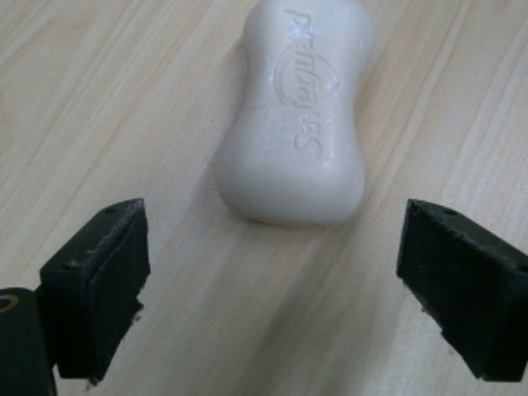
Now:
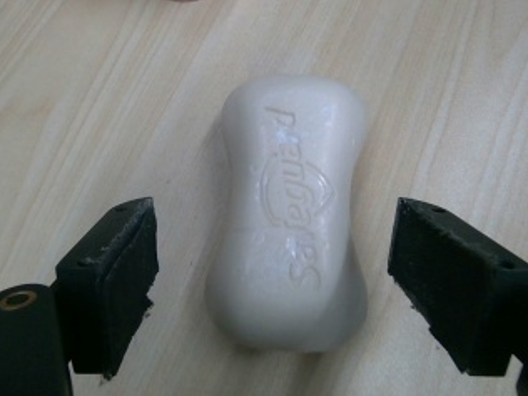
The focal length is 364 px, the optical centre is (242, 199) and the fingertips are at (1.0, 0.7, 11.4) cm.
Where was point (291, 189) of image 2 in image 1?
[302, 75]
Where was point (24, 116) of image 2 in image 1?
[65, 28]
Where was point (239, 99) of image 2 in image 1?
[261, 4]
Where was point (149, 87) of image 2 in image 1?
[180, 10]
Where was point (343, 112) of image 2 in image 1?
[354, 18]
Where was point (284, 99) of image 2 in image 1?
[302, 3]
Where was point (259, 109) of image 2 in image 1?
[279, 11]
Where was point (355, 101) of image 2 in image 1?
[365, 12]
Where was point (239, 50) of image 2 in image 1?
out of view
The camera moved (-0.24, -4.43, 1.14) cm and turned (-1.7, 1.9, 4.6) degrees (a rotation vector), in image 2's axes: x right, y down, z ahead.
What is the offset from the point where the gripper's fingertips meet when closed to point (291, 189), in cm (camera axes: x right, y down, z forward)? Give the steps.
Same point in image 1: (302, 75)
Lens distortion: small
With the camera's turn undone = (302, 75) rotated by (1.7, -1.9, -4.6) degrees = (280, 59)
Shift in y = 59 - 189 = -130 px
Pixels from centre = 59 - 199 = -140 px
Depth = (focal length * move down - pixels from centre * move ahead) / shift = (364 * (-4.43) - (-140) * 1.14) / (-130) = (-1612.52 - (-159.6)) / (-130) = -1452.92 / (-130) = 11.2 cm
Right of the camera = (x - centre x) * depth / focal length = (291 - 242) * 11.2 / 364 = 1.5 cm
Down from the camera = (y - centre y) * depth / focal length = (189 - 199) * 11.2 / 364 = -0.3 cm
Offset = (right, down, depth) - fingertips = (1.5, -0.3, 11.2) - (1.0, 0.7, 11.4) = (0.5, -1.0, -0.2) cm
Would the fingertips close on that exact spot? maybe
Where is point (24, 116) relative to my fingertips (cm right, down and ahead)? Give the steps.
Same point in image 1: (65, 28)
Lens distortion: small
With the camera's turn undone = (65, 28) rotated by (1.7, -1.9, -4.6) degrees = (33, 27)
Shift in y = 27 - 116 = -89 px
Pixels from centre = 27 - 199 = -172 px
Depth = (focal length * move down - pixels from centre * move ahead) / shift = (364 * (-4.43) - (-172) * 1.14) / (-89) = (-1612.52 - (-196.08)) / (-89) = -1416.44 / (-89) = 15.9 cm
Right of the camera = (x - centre x) * depth / focal length = (24 - 242) * 15.9 / 364 = -9.5 cm
Down from the camera = (y - centre y) * depth / focal length = (116 - 199) * 15.9 / 364 = -3.6 cm
Offset = (right, down, depth) - fingertips = (-9.5, -3.6, 15.9) - (1.0, 0.7, 11.4) = (-10.5, -4.3, 4.5) cm
Would the fingertips close on that exact spot? no
